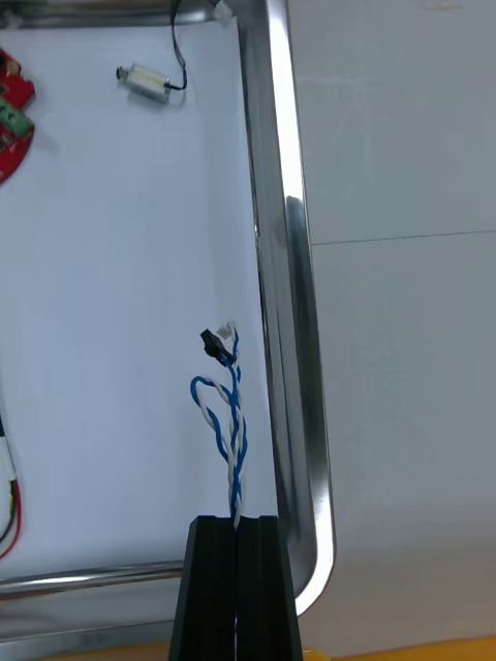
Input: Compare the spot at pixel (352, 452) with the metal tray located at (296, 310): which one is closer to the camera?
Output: The metal tray located at (296, 310).
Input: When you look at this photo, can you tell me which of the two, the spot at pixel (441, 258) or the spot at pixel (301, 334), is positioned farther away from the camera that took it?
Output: The spot at pixel (441, 258).
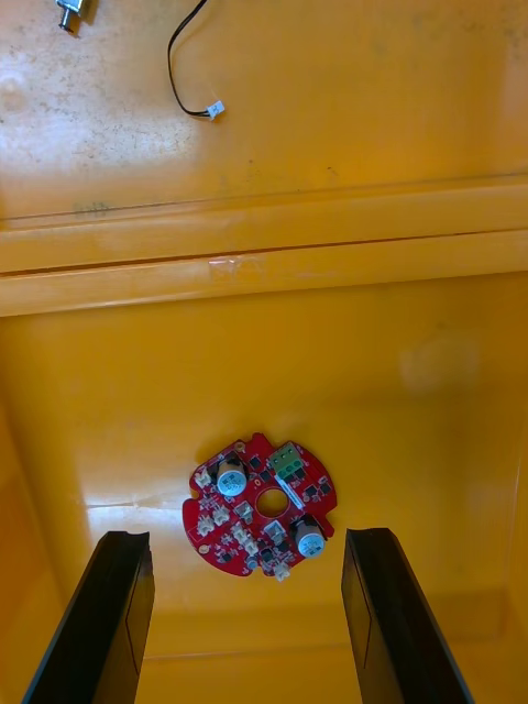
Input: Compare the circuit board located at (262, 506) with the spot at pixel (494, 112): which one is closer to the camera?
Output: The spot at pixel (494, 112).
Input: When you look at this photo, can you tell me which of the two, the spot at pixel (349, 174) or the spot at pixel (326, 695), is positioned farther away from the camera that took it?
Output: The spot at pixel (326, 695).
